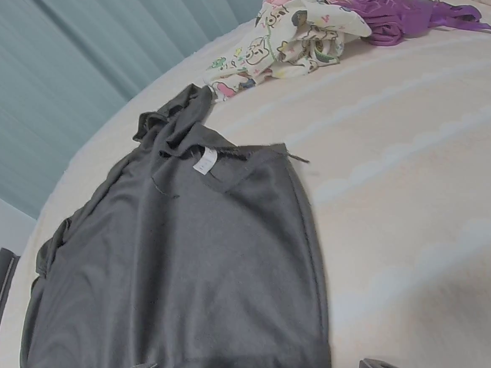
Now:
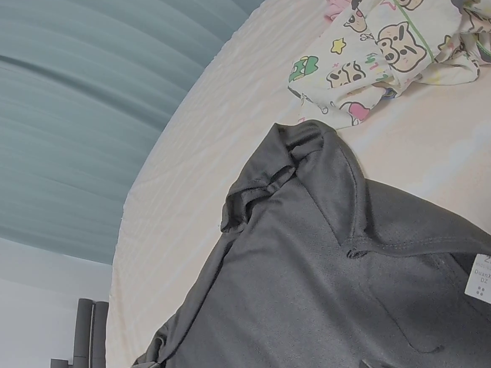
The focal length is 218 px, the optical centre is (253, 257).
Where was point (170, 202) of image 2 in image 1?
[105, 153]
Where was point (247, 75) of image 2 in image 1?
[199, 70]
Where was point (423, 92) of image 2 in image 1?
[270, 82]
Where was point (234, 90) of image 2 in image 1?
[186, 78]
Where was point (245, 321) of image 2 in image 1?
[112, 214]
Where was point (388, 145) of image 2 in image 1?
[232, 109]
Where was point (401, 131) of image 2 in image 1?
[244, 101]
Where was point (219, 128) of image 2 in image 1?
[162, 102]
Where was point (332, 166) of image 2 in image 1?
[194, 117]
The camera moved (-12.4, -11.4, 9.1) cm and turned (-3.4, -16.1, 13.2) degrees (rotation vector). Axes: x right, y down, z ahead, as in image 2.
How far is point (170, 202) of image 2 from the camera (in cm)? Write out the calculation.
In image 1: (105, 153)
Lens distortion: too large to triangulate
Depth by eye ≈ 54.8 cm
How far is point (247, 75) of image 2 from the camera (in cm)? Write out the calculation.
In image 1: (199, 70)
Lens distortion: too large to triangulate
Depth by eye ≈ 42.5 cm
